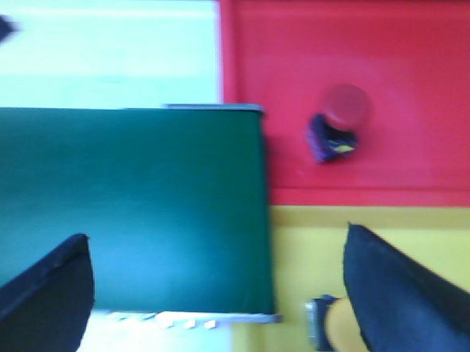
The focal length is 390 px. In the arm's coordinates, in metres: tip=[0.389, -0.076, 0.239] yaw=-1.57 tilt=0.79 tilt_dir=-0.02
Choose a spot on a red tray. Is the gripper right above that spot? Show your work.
Red tray: pixel (302, 34)
Spot straight below the gripper: (220, 300)
Offset right in the image ~ 0.093 m
Offset up in the image ~ 0.271 m
Image right, in the arm's axes = (cos(yaw), sin(yaw)) = (cos(-1.57), sin(-1.57)) = (0.001, -1.000)
Image up, in the arm's axes = (-sin(yaw), cos(yaw)) = (1.000, 0.001)
Move = offset right * image right + offset up * image up = 0.093 * (0.001, -1.000) + 0.271 * (1.000, 0.001) = (0.271, -0.093) m
Target = tip + move = (0.389, -0.076) + (0.271, -0.093) = (0.660, -0.169) m
Length of the move = sqrt(0.271**2 + (-0.093)**2) = 0.287 m
Lined up (within 0.02 m)? 0.287 >= 0.02, so no
